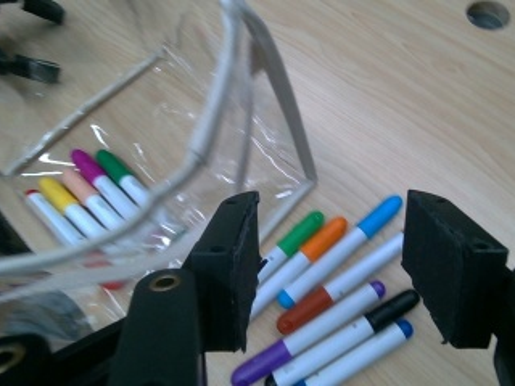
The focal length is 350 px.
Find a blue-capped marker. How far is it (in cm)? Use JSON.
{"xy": [383, 213], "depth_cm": 29.9}
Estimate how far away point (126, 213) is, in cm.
30.3
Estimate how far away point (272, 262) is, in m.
0.286
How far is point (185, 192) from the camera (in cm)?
33.0
